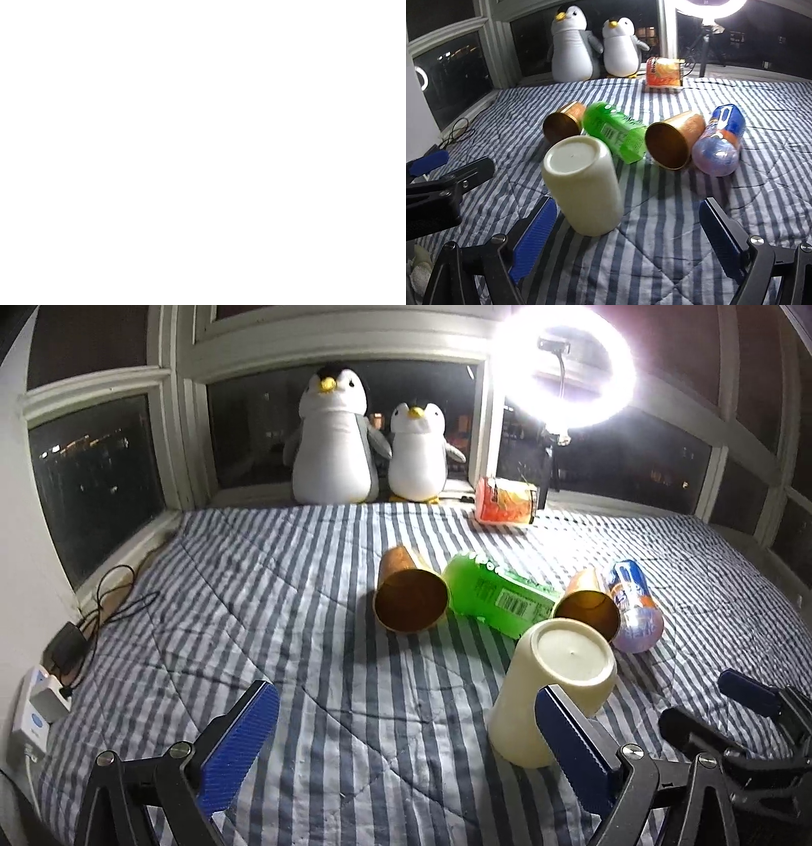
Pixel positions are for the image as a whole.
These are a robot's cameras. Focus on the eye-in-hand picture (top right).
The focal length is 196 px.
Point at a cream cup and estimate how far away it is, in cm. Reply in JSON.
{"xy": [583, 184], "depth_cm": 16.6}
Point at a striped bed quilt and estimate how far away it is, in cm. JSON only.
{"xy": [784, 178], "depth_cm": 23.2}
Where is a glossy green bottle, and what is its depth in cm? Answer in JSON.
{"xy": [616, 133], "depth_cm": 28.2}
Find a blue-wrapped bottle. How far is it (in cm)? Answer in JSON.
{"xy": [719, 143], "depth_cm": 23.5}
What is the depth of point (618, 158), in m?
0.315
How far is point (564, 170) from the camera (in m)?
0.169
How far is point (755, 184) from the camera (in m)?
0.238
